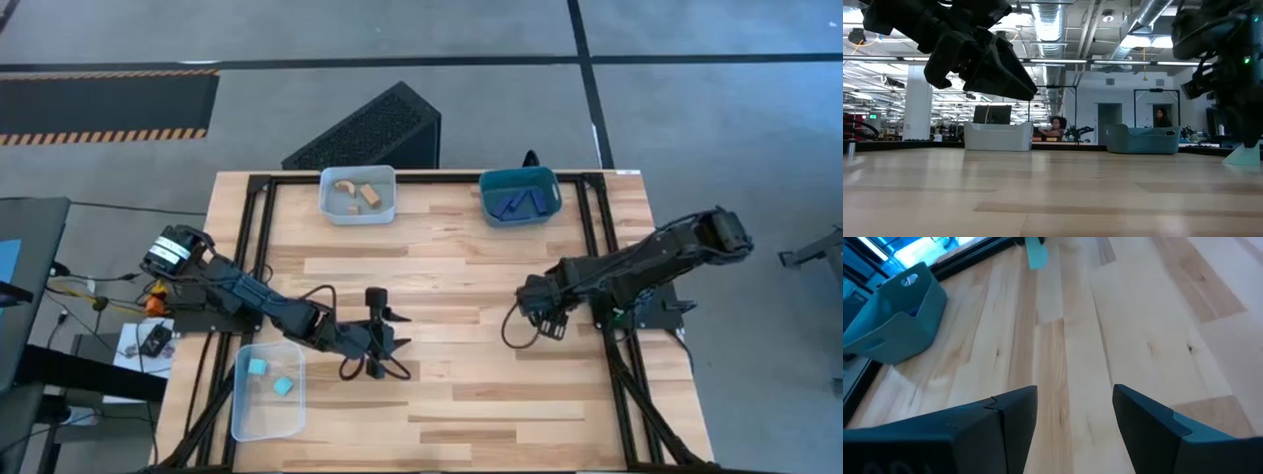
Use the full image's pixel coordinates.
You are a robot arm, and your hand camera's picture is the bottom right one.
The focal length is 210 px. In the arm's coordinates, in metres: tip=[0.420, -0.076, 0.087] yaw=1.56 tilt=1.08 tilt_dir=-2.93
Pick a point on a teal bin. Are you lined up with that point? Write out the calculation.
Teal bin: at (896, 316)
Spot straight below the gripper: (1110, 447)
Error right in the picture: about -0.282 m
Error up in the picture: about 0.201 m
Picture right, in the arm's axes = (cos(yaw), sin(yaw)) = (cos(1.56), sin(1.56)) = (0.011, 1.000)
Picture up, in the arm's axes = (-sin(yaw), cos(yaw)) = (-1.000, 0.011)
Move = error right * picture right + error up * picture up = -0.282 * (0.011, 1.000) + 0.201 * (-1.000, 0.011) = (-0.204, -0.280) m
Target = tip + move = (0.420, -0.076) + (-0.204, -0.280) = (0.216, -0.356) m
Distance to move = sqrt((-0.204)^2 + (-0.280)^2) = 0.346 m
Lined up (within 0.02 m)? 0.346 >= 0.02, so no
